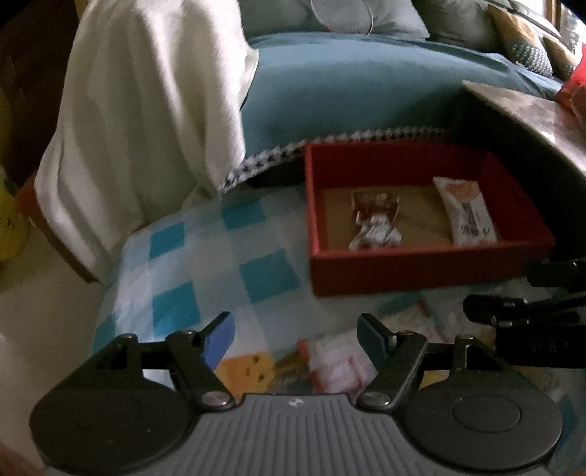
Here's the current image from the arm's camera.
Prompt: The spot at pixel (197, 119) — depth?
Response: 10 in.

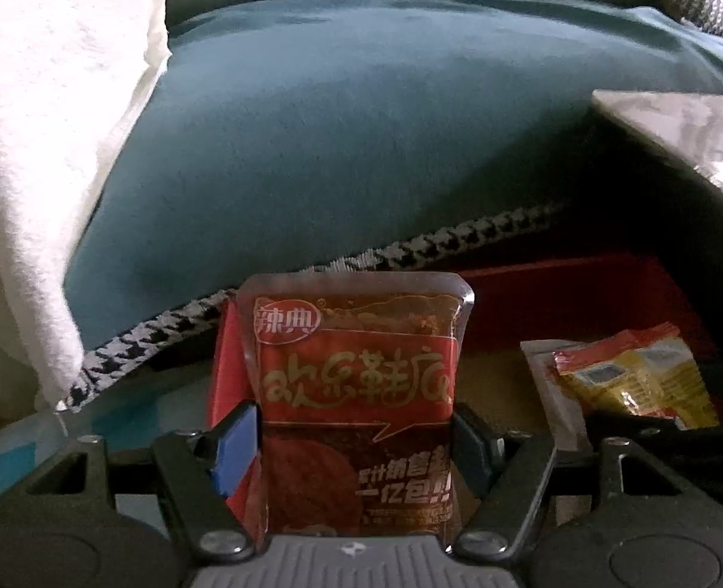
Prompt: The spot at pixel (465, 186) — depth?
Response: 11 in.

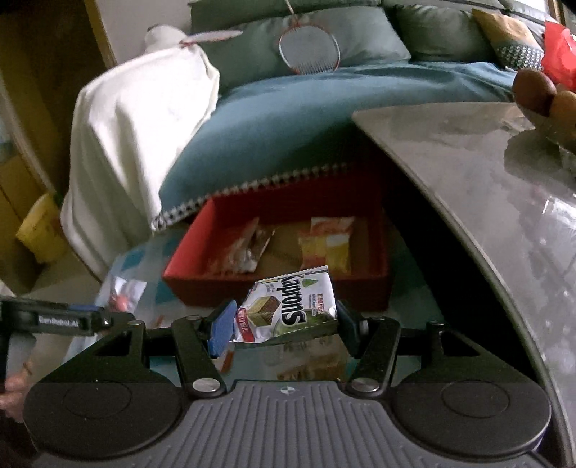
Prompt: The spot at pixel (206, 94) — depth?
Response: 26 in.

